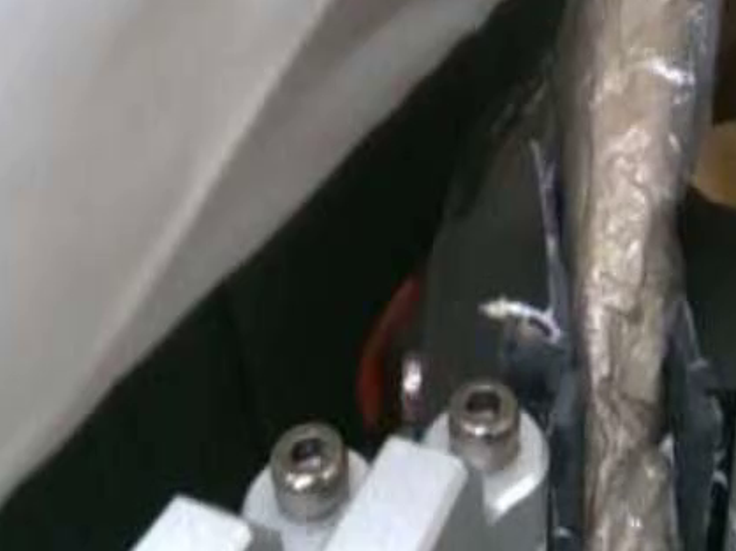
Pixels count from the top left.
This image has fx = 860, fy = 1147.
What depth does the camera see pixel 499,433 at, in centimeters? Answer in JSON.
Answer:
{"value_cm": 9.4}
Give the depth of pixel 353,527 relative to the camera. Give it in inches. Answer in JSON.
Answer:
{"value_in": 3.3}
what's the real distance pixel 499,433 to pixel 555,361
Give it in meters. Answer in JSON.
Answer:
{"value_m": 0.015}
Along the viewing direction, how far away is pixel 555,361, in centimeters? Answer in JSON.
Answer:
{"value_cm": 10.6}
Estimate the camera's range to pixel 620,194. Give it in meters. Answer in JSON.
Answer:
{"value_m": 0.109}
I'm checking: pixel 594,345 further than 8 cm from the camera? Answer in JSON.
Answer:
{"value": true}
